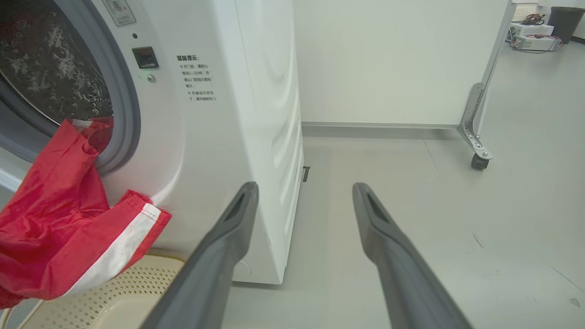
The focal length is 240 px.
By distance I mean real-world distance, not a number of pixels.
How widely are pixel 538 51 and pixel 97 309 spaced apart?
2790 millimetres

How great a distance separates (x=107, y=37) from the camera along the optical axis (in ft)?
0.75

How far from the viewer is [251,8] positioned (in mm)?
266

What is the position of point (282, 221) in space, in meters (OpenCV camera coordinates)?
(-0.019, 0.107, 0.455)

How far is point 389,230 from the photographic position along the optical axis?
0.261 ft

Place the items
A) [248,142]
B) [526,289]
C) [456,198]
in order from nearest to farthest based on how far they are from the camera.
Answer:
[248,142], [526,289], [456,198]

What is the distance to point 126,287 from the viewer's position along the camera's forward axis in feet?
1.54

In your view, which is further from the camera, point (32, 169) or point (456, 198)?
point (456, 198)

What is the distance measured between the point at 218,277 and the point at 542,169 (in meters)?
1.01

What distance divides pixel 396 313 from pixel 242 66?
9.61 inches

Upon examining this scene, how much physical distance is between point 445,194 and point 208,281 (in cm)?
74.8

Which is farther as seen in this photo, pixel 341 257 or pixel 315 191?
pixel 315 191

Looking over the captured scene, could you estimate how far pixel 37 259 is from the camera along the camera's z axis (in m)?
0.29

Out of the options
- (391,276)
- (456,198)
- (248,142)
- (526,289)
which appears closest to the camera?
(391,276)

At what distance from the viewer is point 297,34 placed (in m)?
0.71

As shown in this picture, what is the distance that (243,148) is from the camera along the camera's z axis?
0.27 m

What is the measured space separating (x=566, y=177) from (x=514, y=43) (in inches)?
72.29

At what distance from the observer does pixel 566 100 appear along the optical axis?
105.2 cm

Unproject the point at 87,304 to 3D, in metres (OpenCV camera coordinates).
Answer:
(-0.378, 0.259, 0.433)

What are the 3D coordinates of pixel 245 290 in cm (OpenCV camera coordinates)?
(-9.2, 24.9, 47.9)

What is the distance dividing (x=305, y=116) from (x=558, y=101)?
3.941ft

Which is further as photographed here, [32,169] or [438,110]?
[438,110]

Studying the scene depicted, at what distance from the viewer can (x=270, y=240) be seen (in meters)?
0.38
